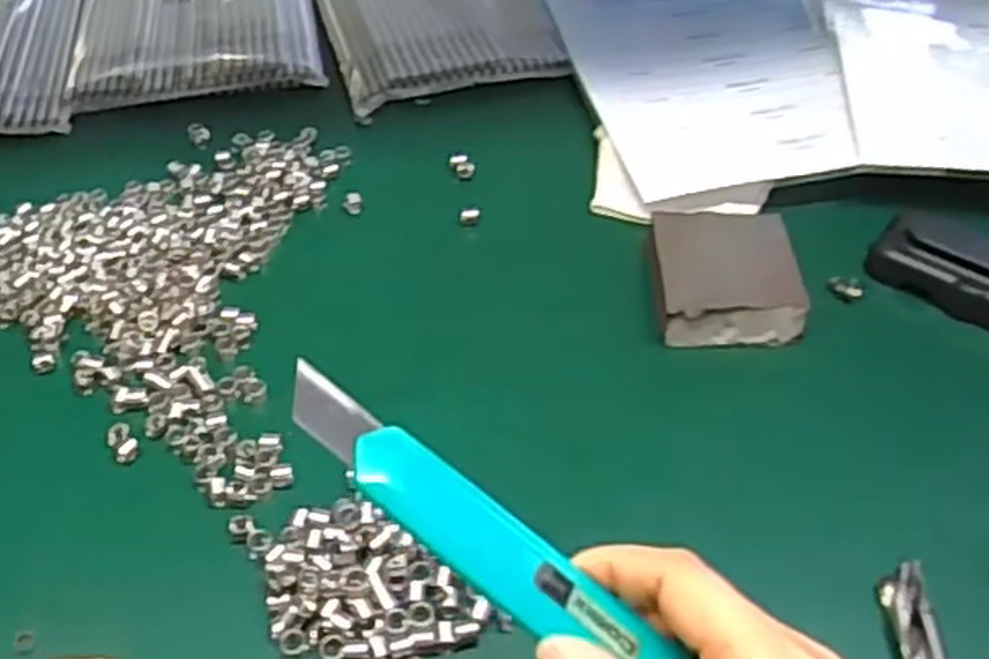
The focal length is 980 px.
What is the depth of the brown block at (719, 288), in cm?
50.8
